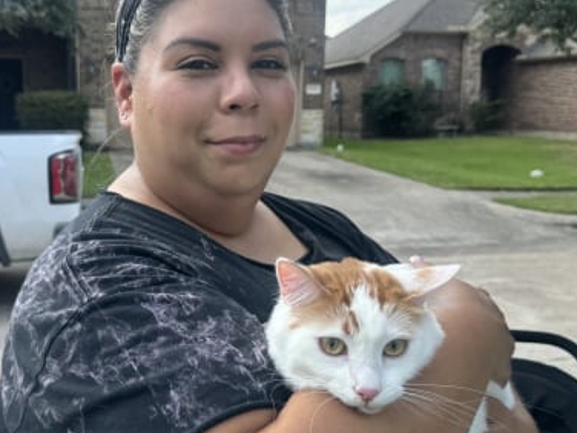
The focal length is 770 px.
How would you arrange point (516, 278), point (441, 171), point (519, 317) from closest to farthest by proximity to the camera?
1. point (519, 317)
2. point (516, 278)
3. point (441, 171)

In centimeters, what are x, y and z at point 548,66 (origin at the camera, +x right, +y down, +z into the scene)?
(948, -544, 2884)

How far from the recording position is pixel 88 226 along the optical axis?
1.22m

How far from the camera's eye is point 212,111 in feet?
4.22

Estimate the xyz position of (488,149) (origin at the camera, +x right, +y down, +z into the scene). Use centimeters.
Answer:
(584, -194, 2290)

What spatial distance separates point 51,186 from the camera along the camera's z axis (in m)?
6.22

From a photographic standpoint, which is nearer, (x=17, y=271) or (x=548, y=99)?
(x=17, y=271)

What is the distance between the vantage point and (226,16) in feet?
4.16

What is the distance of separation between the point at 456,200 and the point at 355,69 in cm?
1826

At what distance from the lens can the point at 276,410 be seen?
3.34ft

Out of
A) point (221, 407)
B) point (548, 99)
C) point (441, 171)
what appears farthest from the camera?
point (548, 99)

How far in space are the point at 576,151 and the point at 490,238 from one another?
13.1 meters

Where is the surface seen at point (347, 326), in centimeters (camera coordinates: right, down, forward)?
(10, 18, 127)

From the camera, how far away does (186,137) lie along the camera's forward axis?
4.29 feet

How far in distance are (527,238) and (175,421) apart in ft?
32.3

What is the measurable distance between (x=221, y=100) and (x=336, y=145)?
23.7 meters

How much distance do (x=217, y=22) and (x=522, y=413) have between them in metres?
0.90

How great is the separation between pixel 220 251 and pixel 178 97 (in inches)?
10.7

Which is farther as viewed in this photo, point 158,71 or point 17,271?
point 17,271

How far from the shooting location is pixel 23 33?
21.5 meters

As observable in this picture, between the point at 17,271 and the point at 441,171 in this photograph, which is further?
the point at 441,171

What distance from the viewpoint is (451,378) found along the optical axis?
1.13 meters

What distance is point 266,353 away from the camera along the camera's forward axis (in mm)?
1158
